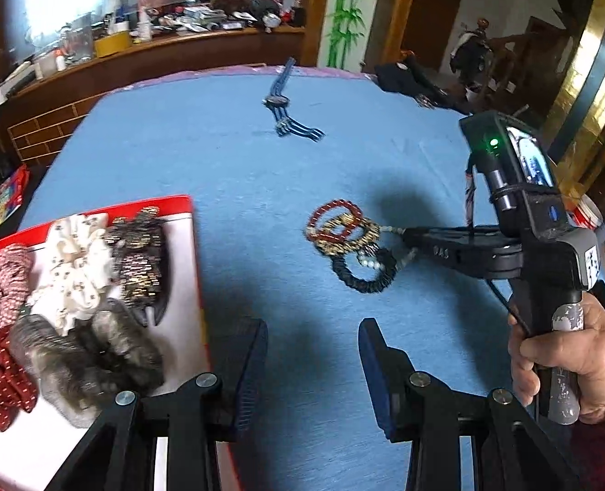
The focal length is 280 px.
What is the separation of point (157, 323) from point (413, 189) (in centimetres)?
31.0

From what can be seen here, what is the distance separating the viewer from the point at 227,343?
7.52 inches

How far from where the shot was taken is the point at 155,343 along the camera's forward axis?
177 mm

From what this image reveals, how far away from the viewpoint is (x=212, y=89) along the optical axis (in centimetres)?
46.0

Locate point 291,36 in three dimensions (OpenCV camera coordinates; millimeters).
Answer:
(-36, -579, 621)

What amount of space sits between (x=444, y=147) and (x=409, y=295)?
0.321 metres

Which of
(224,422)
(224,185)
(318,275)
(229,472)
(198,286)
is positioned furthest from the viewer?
(224,185)

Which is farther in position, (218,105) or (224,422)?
(218,105)

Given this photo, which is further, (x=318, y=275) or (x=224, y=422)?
(x=318, y=275)

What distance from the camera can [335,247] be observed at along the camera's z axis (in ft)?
0.814

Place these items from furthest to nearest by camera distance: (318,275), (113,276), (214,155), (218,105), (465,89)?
1. (465,89)
2. (218,105)
3. (214,155)
4. (318,275)
5. (113,276)

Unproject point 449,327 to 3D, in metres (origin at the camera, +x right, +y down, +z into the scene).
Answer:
(0.127, 0.071, 0.213)

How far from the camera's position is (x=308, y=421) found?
0.162 m

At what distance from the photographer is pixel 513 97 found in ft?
6.760

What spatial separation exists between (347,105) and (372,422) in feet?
1.579

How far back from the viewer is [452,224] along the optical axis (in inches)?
11.63

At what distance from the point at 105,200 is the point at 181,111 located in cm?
21.9

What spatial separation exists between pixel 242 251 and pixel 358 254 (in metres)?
0.103

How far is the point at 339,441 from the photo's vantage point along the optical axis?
154 millimetres

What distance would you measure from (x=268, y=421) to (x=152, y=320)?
112mm

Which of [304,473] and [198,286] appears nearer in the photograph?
[304,473]

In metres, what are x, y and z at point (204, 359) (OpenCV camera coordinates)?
(-0.069, 0.078, 0.176)

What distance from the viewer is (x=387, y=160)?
0.358 m
